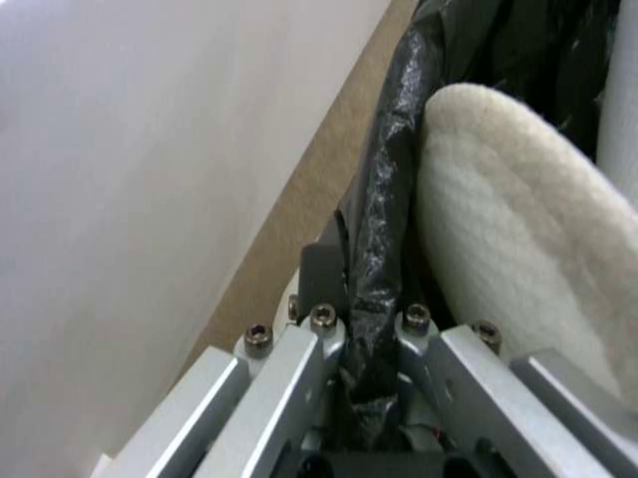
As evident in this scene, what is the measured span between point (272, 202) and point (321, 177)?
0.354 ft

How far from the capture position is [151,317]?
0.362 m

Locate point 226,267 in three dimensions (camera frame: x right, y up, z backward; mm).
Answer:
(-134, -34, -486)

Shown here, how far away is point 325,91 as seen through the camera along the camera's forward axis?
1.978 feet

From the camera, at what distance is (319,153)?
64.0cm

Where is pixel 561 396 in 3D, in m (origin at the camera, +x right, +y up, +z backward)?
(0.054, -0.026, -0.071)

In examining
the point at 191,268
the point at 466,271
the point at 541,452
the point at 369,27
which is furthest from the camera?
the point at 369,27

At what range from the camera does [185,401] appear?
73mm

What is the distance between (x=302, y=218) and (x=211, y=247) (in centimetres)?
19.7

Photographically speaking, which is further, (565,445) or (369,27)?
(369,27)

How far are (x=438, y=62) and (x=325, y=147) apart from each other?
0.525 metres

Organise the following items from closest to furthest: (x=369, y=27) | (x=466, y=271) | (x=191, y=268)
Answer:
(x=466, y=271) → (x=191, y=268) → (x=369, y=27)

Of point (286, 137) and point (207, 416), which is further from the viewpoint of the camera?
point (286, 137)

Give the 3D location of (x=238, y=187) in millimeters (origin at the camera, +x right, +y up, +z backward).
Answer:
(-103, 49, -429)

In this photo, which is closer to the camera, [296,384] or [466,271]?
[296,384]

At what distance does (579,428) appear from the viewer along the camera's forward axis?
0.067 meters

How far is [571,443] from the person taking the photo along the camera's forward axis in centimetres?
6.1

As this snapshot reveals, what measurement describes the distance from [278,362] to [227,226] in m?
0.378

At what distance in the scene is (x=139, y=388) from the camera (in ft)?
1.270

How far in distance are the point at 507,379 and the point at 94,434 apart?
1.373ft

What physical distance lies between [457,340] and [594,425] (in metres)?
0.028

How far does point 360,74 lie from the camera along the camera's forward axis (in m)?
0.733

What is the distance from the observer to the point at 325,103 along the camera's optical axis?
2.076 ft
